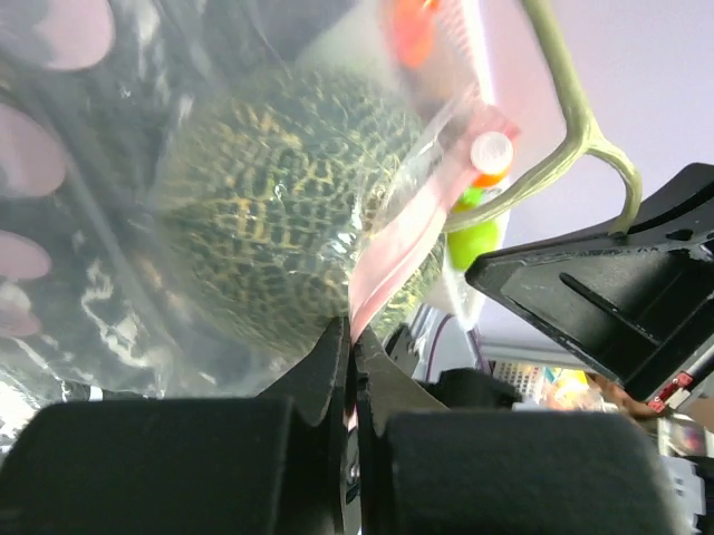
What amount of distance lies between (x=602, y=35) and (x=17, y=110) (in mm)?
520

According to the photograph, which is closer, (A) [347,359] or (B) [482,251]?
(A) [347,359]

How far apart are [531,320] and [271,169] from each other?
12.5 cm

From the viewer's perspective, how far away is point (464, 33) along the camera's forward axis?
499 mm

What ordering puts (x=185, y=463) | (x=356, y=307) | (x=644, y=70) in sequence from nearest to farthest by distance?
1. (x=185, y=463)
2. (x=356, y=307)
3. (x=644, y=70)

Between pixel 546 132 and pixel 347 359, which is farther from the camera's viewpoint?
pixel 546 132

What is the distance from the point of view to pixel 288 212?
5.64 inches

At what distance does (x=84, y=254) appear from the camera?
240mm

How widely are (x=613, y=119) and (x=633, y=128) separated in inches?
0.97

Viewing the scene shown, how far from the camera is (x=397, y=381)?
0.090m

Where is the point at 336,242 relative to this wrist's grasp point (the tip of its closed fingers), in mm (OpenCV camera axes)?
(-5, -29, -7)

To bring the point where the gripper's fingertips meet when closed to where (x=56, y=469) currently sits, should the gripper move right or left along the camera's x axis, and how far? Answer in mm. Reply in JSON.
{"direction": "left", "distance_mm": 20}

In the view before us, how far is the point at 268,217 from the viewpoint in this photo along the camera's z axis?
143 millimetres

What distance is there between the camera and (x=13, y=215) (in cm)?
21.3

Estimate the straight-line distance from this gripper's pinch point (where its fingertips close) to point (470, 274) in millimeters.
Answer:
63

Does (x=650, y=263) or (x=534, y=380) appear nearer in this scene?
(x=650, y=263)

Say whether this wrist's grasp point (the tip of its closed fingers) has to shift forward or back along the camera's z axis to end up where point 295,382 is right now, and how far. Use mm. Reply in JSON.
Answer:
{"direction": "back", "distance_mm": 62}

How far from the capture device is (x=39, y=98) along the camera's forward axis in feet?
0.725

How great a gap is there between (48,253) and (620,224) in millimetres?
280

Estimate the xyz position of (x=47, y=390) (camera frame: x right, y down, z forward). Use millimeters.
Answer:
(-164, 63, 226)

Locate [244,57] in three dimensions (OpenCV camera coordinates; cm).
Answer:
(-8.9, -16.7, 33.6)

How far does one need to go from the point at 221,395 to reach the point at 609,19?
0.519m

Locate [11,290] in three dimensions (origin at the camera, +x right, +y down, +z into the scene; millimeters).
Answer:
(-171, 9, 212)

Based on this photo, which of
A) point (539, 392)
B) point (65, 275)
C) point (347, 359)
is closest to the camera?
point (347, 359)

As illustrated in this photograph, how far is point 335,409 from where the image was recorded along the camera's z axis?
0.238ft

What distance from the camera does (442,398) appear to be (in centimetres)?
44.4

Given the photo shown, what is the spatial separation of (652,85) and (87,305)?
1.852ft
